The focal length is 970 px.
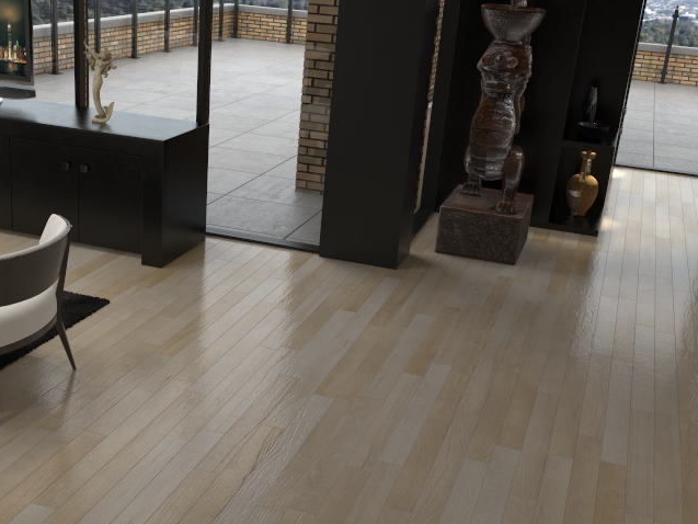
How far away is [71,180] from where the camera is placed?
5.62 meters

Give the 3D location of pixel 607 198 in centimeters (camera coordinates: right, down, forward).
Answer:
(208, -50, 802)

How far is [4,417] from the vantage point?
371cm

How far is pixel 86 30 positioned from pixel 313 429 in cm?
344

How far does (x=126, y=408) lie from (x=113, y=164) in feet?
6.72

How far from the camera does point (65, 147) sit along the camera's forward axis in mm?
5567

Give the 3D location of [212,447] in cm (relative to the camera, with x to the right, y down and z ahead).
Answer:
(-52, 71, 364)

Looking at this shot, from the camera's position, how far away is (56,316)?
4.00 m

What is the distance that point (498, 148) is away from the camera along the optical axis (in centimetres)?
607

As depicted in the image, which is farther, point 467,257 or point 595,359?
point 467,257

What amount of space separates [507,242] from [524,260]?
228mm

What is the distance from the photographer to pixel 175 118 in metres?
5.90

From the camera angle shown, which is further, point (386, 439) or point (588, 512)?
point (386, 439)

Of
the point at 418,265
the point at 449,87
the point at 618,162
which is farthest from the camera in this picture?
the point at 618,162

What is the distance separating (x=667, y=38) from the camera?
29.2 feet

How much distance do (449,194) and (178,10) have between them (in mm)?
2389

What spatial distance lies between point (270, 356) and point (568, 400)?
1358 millimetres

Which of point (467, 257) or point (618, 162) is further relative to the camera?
point (618, 162)

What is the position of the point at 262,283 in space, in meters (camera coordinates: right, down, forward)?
(-0.49, 0.12, 5.43)

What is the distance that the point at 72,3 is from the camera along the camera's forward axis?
19.9 ft

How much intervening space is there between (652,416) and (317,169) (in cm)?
256

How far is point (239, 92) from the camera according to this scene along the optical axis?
5.93 m

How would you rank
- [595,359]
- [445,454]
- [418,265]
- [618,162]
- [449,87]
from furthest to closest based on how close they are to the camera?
1. [618,162]
2. [449,87]
3. [418,265]
4. [595,359]
5. [445,454]
